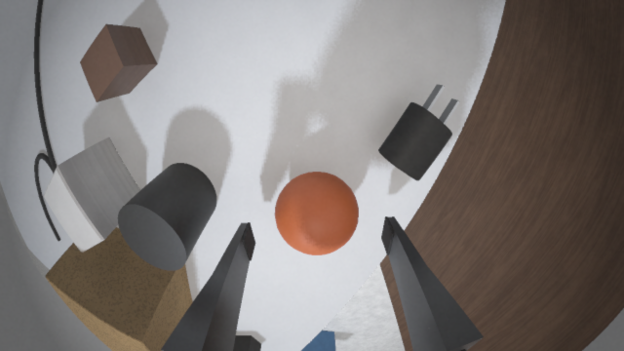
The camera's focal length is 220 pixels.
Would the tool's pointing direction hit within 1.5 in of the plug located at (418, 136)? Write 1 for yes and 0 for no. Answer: 0
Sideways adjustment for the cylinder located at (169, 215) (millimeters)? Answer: left 68 mm
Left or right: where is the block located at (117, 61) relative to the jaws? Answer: left
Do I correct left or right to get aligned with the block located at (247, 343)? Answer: left
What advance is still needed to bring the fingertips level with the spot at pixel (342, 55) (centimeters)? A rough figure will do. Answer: about 3 cm
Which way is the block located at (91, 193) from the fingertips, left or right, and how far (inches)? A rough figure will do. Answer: left 5 in
